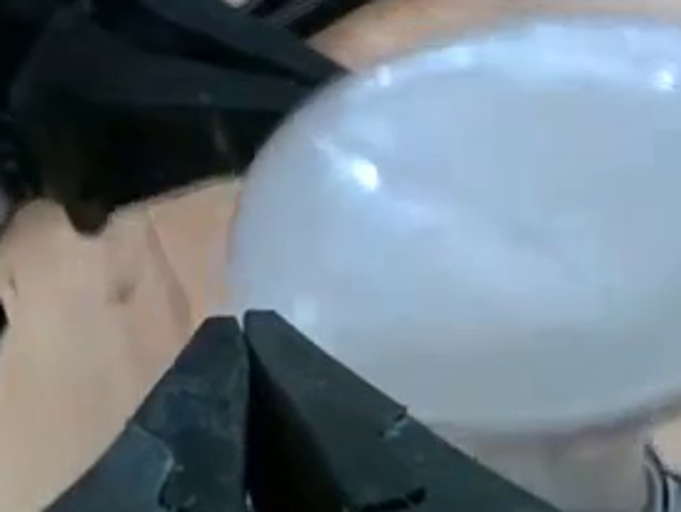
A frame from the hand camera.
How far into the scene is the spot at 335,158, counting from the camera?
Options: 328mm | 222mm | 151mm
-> 151mm
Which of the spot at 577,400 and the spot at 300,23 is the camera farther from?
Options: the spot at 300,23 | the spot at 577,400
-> the spot at 300,23
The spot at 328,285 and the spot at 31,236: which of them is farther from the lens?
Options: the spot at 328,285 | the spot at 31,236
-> the spot at 31,236
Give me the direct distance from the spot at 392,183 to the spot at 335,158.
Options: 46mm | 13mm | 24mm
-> 13mm
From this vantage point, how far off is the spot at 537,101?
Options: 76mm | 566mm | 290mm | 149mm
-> 149mm
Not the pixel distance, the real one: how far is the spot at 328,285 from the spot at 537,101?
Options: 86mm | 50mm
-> 50mm
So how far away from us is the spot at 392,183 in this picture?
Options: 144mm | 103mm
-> 144mm
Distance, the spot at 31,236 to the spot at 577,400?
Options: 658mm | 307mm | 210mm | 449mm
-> 449mm
